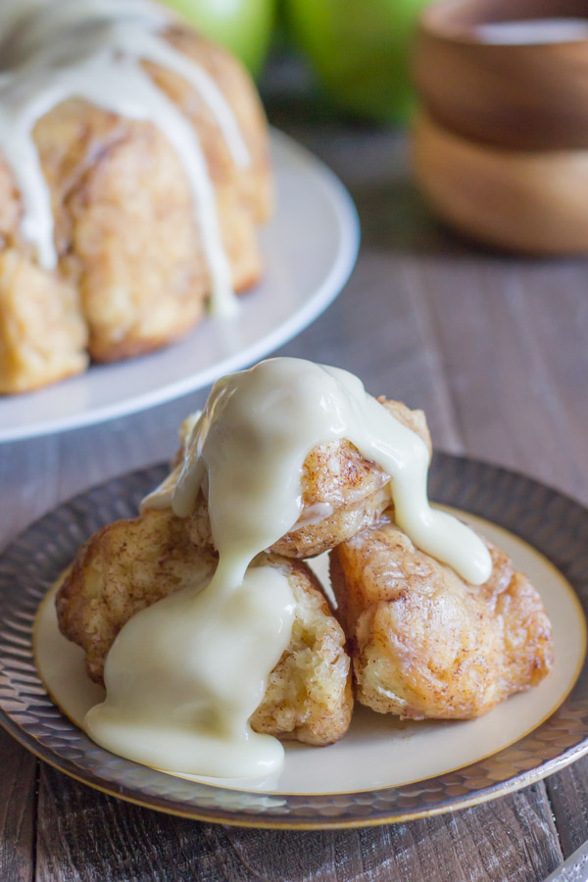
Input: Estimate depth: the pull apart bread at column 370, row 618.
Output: 41.5 cm.
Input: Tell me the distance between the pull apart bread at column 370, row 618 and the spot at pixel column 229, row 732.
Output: 4.6 cm.
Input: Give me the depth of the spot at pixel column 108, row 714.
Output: 41.4 cm.
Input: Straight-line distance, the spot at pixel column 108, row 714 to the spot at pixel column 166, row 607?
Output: 3.1 cm.
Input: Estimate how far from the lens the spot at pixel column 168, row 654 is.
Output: 41.2 cm.
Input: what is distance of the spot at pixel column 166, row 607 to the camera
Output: 42.1 cm.
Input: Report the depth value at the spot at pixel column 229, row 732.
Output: 40.9 cm.
